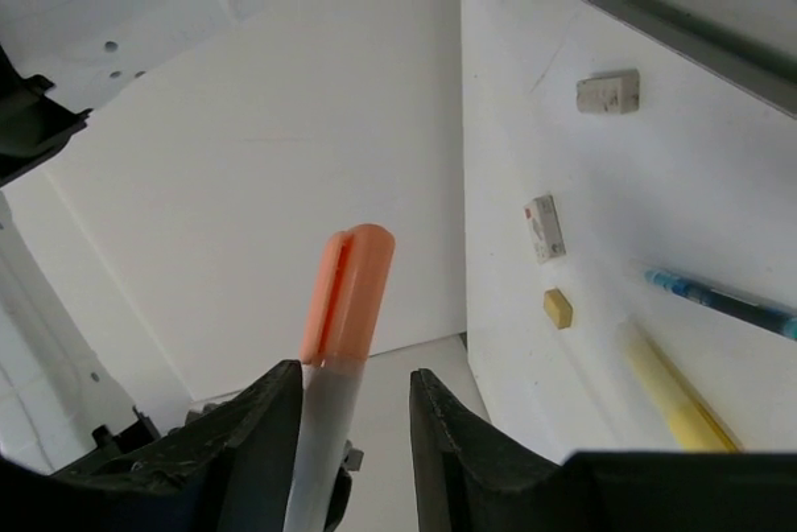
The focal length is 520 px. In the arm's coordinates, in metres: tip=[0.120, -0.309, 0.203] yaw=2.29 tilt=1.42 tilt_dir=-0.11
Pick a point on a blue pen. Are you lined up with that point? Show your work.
Blue pen: pixel (760, 316)
Spot straight below the gripper: (353, 379)
Error right in the picture: about 0.018 m
Error up in the picture: about -0.082 m (measured in the arm's xy plane; from this camera angle, the point appears above the landing spot)
Picture right, in the arm's axes = (cos(yaw), sin(yaw)) = (cos(2.29), sin(2.29)) = (-0.659, 0.752)
Picture up, in the arm's axes = (-sin(yaw), cos(yaw)) = (-0.752, -0.659)
Move = error right * picture right + error up * picture up = 0.018 * (-0.659, 0.752) + (-0.082) * (-0.752, -0.659) = (0.050, 0.068) m
New position = tip + move = (0.120, -0.309) + (0.050, 0.068) = (0.170, -0.241) m
Length of the move = sqrt(0.050^2 + 0.068^2) = 0.084 m
Lined up (within 0.02 m)? 0.084 >= 0.02, so no
